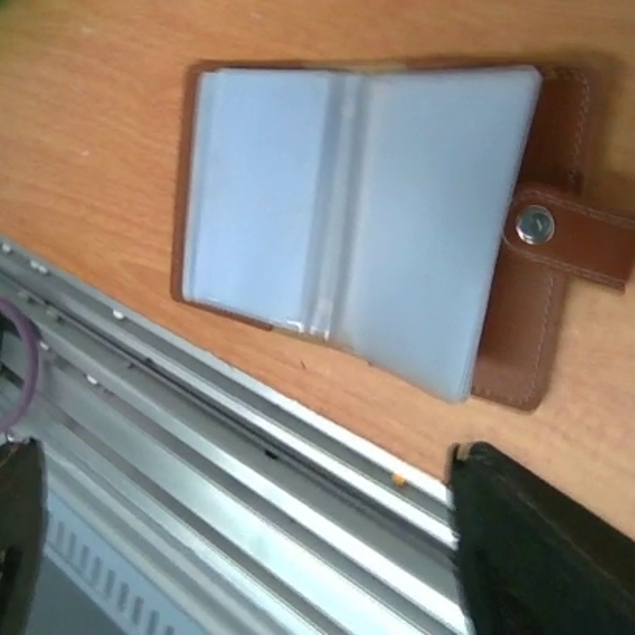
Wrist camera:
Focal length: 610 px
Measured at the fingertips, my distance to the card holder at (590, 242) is 5 in.
